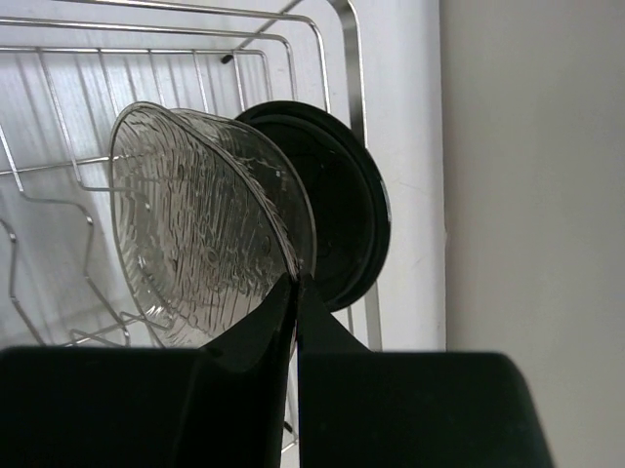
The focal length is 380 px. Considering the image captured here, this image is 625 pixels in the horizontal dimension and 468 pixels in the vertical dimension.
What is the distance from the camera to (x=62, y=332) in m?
0.257

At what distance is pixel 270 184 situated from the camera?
168 mm

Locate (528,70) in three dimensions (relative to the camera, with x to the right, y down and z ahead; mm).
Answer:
(243, -191, 425)

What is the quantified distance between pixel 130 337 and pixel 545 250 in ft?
1.538

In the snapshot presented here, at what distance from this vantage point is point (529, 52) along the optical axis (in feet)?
1.375

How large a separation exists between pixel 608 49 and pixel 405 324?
0.378m

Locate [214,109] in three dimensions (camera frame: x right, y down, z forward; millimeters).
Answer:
(-78, -103, 303)

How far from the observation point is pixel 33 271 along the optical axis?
0.241 m

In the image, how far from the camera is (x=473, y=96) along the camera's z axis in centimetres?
48.1

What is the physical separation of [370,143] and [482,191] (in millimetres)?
188

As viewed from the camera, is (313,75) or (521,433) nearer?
(521,433)

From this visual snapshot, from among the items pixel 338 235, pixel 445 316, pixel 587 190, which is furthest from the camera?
pixel 445 316

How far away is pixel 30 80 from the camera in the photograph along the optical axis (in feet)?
0.741

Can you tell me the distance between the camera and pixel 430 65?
0.476 metres

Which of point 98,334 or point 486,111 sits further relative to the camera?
point 486,111

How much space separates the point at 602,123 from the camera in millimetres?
389

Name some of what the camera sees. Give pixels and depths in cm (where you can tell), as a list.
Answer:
- clear plate (205, 229)
- black plate (342, 214): 23.8 cm

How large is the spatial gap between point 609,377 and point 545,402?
103mm
